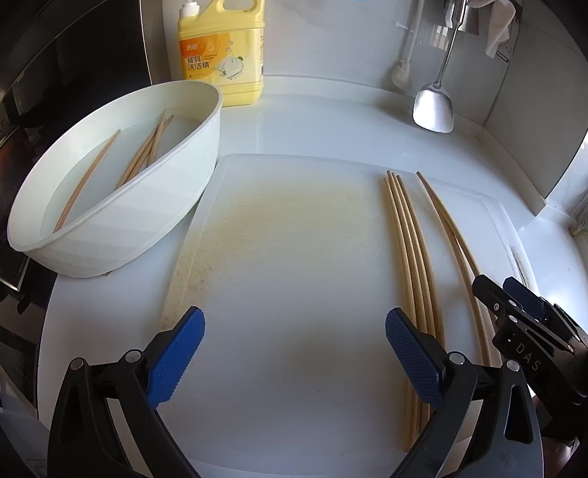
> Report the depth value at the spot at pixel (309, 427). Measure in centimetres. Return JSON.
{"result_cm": 9.9}
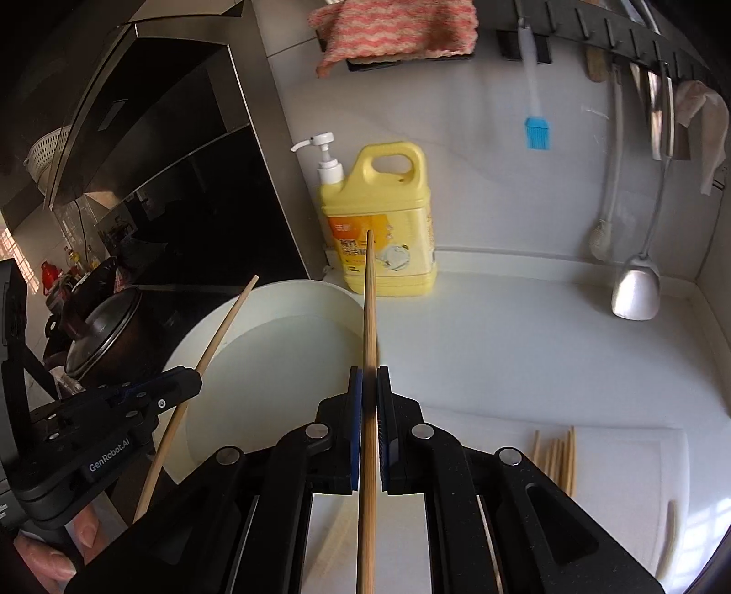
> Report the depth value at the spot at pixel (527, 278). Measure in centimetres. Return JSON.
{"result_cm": 39.5}
